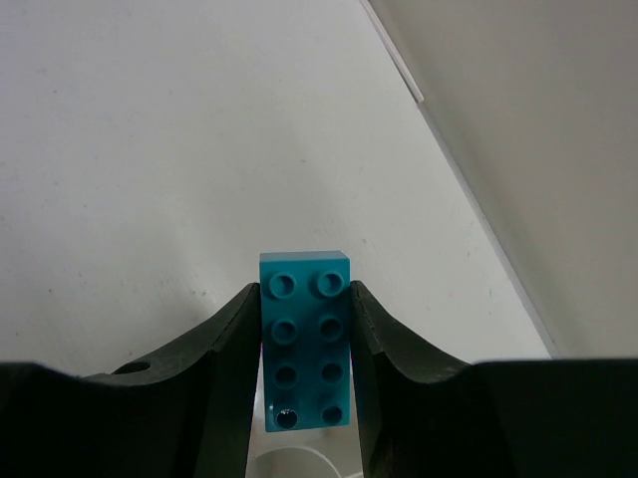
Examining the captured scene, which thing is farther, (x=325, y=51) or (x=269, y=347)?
(x=325, y=51)

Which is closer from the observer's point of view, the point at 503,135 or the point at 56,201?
the point at 56,201

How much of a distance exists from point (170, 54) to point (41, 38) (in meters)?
0.083

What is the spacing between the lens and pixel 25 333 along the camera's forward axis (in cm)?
22.3

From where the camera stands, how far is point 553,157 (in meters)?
0.368

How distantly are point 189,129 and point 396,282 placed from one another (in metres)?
0.213

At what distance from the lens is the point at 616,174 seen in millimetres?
334

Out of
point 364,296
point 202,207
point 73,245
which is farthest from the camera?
point 202,207

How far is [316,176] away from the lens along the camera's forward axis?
33.9 centimetres

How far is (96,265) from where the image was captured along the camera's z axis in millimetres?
247

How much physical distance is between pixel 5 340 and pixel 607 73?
0.454 m

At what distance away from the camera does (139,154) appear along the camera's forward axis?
27.5 centimetres

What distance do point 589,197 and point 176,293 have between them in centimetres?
36.5

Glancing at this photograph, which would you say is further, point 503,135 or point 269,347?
point 503,135

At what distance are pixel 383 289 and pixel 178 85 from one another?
0.234 meters

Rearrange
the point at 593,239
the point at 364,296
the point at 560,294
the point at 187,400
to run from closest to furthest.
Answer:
the point at 187,400 → the point at 364,296 → the point at 593,239 → the point at 560,294

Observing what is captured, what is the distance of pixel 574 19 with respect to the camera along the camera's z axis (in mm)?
308

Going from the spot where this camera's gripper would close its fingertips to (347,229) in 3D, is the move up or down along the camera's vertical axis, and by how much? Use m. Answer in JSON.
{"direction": "up", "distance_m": 0.030}

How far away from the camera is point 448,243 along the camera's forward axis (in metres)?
0.392

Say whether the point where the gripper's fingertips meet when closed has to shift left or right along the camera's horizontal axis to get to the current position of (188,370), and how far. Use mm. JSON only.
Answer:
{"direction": "left", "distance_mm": 18}

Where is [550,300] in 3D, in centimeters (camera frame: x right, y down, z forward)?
(25.6, 6.5, 43.6)

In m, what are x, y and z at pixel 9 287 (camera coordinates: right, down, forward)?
(-0.180, 0.026, 0.225)

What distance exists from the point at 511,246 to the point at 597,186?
10.8 centimetres

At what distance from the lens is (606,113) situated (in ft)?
1.050

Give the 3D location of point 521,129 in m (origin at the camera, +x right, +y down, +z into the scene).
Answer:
(0.194, -0.108, 0.379)

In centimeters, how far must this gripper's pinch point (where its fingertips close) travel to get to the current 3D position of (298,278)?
1.6

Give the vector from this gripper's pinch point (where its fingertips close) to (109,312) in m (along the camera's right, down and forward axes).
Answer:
(-0.128, 0.025, 0.096)
